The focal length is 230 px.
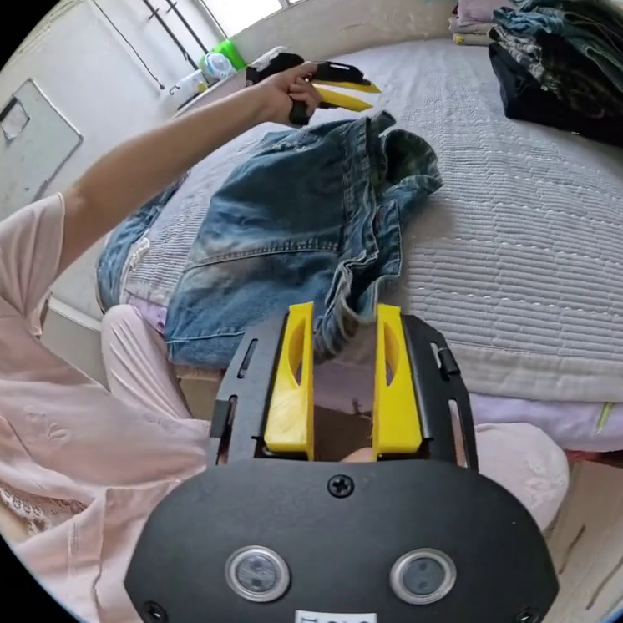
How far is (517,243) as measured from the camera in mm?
186

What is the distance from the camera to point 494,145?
250mm

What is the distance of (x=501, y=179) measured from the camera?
0.222 meters

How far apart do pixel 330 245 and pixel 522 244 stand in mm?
225

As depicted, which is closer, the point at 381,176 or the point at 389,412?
the point at 389,412

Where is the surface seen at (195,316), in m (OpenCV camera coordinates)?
(-0.165, 0.007, 0.317)

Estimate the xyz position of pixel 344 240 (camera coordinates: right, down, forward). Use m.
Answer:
(0.038, -0.084, 0.266)

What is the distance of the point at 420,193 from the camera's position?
0.761 feet

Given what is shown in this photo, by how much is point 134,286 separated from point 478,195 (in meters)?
0.843

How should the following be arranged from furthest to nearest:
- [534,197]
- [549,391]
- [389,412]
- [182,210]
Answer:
[182,210] > [534,197] > [549,391] > [389,412]

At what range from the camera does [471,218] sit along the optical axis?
224 millimetres

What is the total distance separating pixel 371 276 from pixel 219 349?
0.198 meters

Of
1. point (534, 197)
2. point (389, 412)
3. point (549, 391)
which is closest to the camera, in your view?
point (389, 412)

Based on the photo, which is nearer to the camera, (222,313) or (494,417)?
(494,417)

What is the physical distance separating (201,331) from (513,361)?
1.172 ft

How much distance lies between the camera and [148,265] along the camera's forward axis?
59.7 centimetres

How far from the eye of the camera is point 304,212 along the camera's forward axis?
0.304 meters

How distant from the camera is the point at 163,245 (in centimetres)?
59.5

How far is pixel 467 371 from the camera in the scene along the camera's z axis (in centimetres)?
17.5

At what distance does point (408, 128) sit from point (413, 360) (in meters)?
0.502

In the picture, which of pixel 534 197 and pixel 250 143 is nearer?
pixel 534 197

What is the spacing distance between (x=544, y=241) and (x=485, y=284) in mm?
100

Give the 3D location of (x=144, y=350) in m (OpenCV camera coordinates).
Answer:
(-0.388, 0.089, 0.468)
